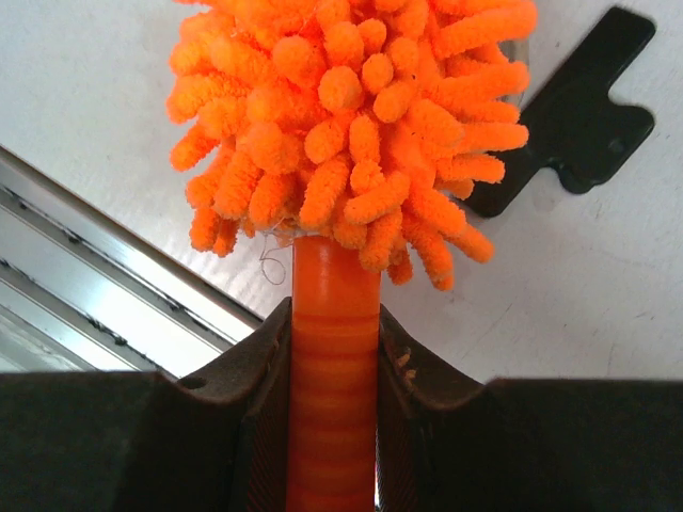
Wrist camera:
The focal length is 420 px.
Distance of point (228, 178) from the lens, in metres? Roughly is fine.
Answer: Roughly 0.10 m.
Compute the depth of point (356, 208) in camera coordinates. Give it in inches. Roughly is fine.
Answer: Roughly 4 in.
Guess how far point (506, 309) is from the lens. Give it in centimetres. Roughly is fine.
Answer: Roughly 19 cm.
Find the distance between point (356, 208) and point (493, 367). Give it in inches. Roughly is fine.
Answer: Roughly 5 in.
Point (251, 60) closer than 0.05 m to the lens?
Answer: Nope.
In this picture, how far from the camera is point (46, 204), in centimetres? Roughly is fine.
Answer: Roughly 19 cm.
